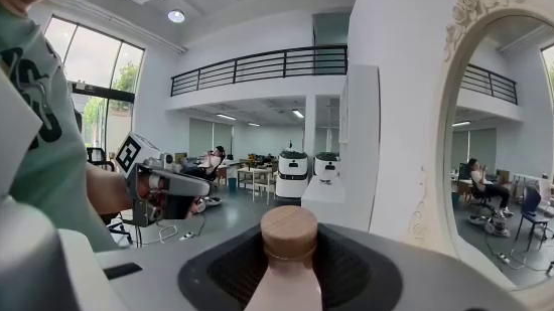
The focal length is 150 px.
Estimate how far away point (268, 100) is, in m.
4.072
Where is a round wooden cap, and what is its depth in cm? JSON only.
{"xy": [290, 232], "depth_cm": 7.0}
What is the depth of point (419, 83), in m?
0.508
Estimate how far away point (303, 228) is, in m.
0.072
